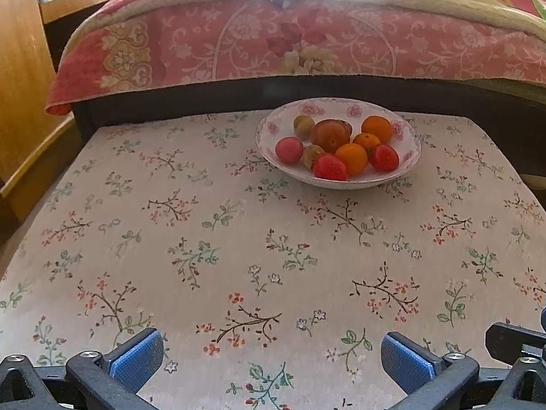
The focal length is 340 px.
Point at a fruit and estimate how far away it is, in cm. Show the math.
Pixel: (337, 144)
Opposite edges: (311, 133), (350, 138)
Apparent span = √((350 − 311)² + (138 − 133)²) = 39 px
True span ≈ 4.1 cm
Depth = focal length × true span ÷ apparent span = 340 × 4.1 ÷ 39 = 35.7 cm
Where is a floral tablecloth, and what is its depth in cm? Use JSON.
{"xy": [230, 244], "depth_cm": 29.3}
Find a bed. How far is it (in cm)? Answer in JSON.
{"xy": [321, 39], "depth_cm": 38.6}
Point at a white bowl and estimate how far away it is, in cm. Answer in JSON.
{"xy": [408, 155], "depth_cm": 33.3}
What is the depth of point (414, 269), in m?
0.267
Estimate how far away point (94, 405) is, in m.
0.073
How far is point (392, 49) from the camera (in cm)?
38.3
